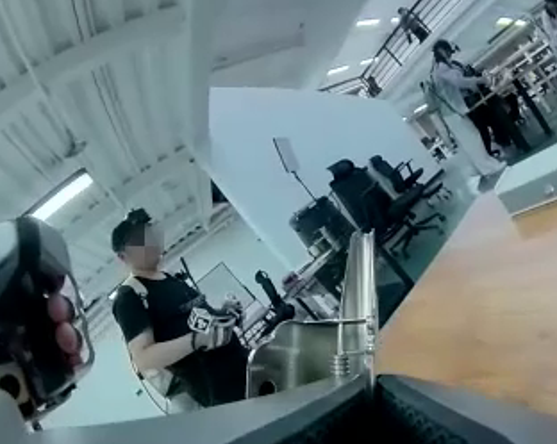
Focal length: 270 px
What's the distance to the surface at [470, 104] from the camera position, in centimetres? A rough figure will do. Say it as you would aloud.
Two hundred fourteen centimetres.
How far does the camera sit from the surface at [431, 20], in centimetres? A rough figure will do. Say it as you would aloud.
Four hundred three centimetres.
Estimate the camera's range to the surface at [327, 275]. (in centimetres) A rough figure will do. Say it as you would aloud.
One hundred sixty-one centimetres.
